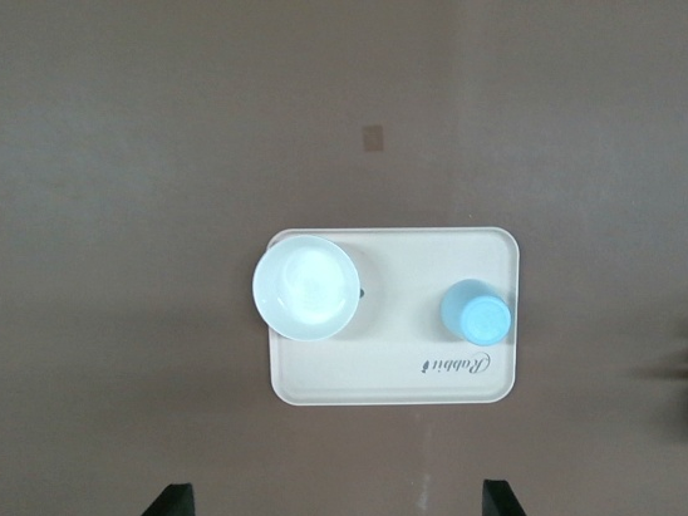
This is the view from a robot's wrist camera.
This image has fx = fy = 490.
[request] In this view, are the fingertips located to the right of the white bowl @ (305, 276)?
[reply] yep
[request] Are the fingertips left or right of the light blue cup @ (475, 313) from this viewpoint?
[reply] left
